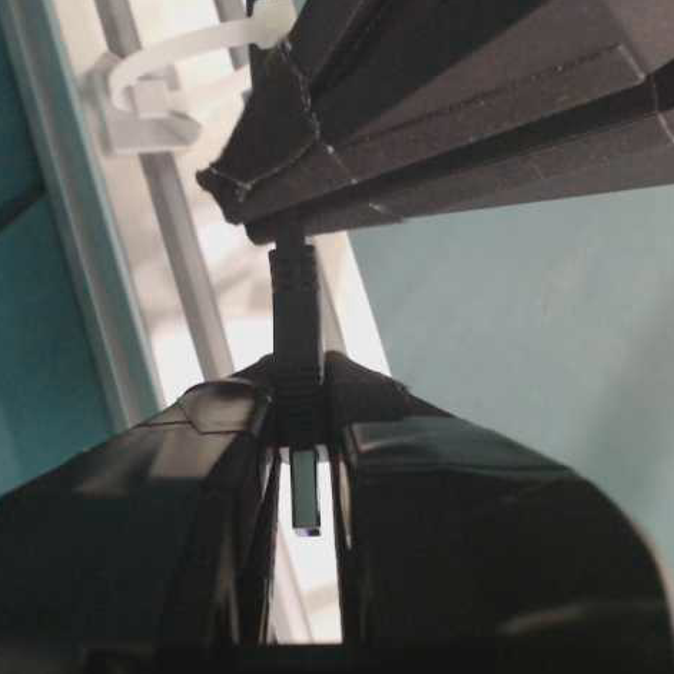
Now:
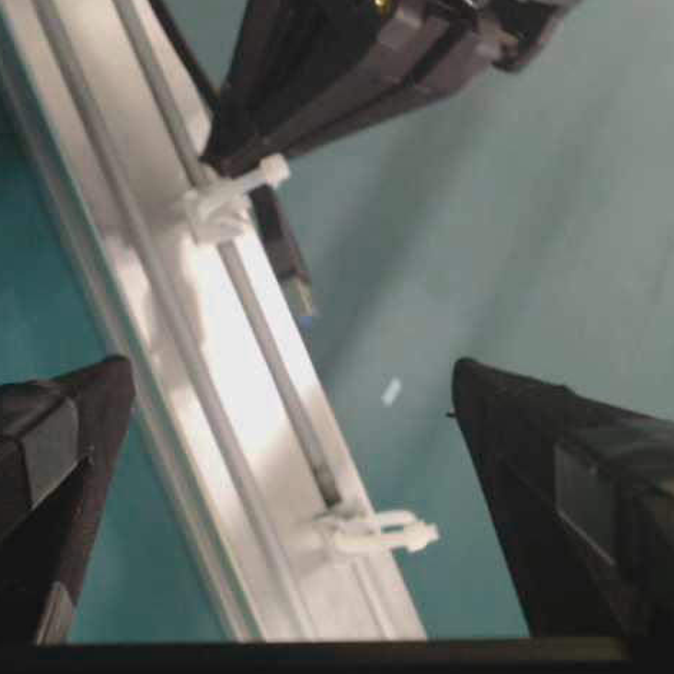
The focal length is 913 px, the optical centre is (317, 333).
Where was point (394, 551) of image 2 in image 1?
out of view
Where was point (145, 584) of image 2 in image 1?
out of view
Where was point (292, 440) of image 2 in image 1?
out of view
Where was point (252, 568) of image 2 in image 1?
out of view
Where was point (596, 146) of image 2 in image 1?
out of view
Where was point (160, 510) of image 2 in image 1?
out of view
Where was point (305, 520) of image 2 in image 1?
out of view
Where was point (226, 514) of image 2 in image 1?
out of view
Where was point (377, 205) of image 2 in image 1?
[589, 477]
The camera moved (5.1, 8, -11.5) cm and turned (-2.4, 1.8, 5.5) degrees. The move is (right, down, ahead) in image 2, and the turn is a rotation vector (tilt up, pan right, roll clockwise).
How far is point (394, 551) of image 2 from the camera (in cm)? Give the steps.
Same point in image 1: out of view, so can't triangulate
Depth by eye ≈ 35.6 cm
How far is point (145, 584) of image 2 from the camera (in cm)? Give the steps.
Same point in image 1: out of view, so can't triangulate
Depth by eye ≈ 30.0 cm
